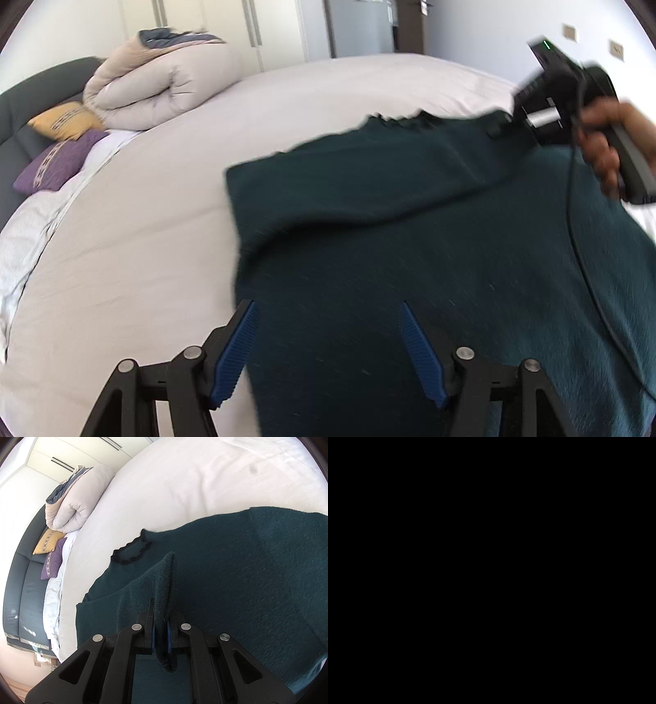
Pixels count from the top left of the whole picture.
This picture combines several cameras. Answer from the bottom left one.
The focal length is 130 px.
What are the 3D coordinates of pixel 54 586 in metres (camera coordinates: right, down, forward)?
(-1.051, 0.121, 0.889)

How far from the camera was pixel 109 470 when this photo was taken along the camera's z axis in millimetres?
905

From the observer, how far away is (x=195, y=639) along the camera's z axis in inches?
2.74

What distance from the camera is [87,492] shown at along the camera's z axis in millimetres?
753

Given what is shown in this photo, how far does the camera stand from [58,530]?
1016mm

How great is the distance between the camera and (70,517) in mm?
879

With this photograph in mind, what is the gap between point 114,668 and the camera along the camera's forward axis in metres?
0.04

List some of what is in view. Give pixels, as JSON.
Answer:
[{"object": "dark grey headboard", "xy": [22, 580]}]

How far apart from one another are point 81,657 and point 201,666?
0.06 meters

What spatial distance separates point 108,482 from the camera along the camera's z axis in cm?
92.1

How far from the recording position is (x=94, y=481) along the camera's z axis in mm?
782

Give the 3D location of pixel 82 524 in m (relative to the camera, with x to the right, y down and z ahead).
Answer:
(-0.728, -0.438, 0.922)

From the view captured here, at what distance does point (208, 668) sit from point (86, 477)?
133.2cm

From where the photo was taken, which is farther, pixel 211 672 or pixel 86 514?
pixel 86 514

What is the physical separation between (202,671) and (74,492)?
1222 millimetres

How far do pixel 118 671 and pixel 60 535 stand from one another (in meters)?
1.55

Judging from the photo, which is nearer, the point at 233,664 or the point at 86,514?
the point at 233,664
